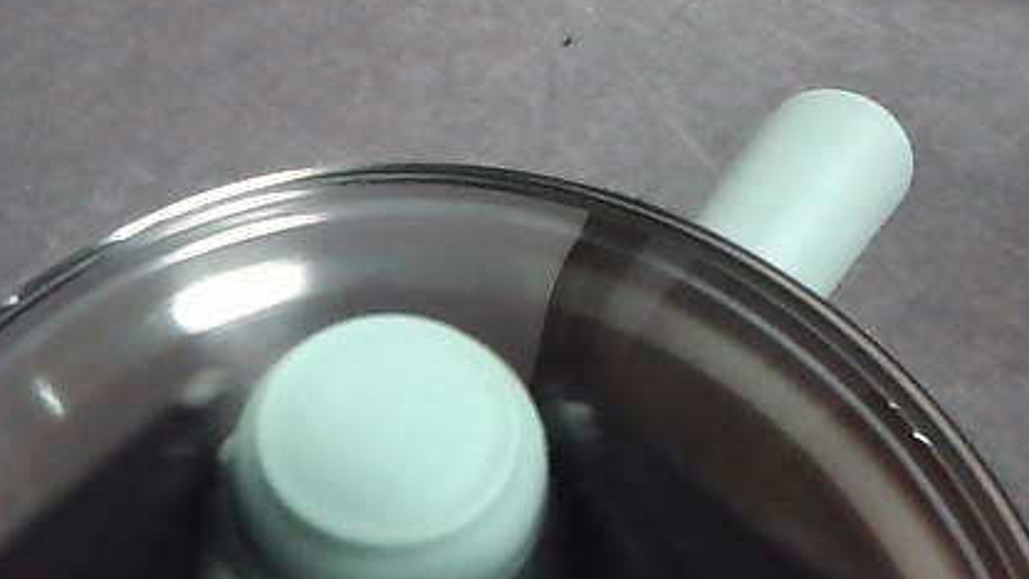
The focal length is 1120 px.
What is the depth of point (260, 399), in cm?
10.9
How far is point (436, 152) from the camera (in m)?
0.406
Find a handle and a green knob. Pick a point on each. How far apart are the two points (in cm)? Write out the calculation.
Handle: at (812, 184), depth ≈ 22.2 cm
Green knob: at (397, 456), depth ≈ 10.4 cm
Gap in the image plane ≈ 8.6 cm
Depth gap = 22.2 - 10.4 = 11.8 cm
Distance = √(gap in the image plane² + depth gap²) = √(8.6² + 11.8²) = 14.6 cm
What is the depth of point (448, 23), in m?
0.462
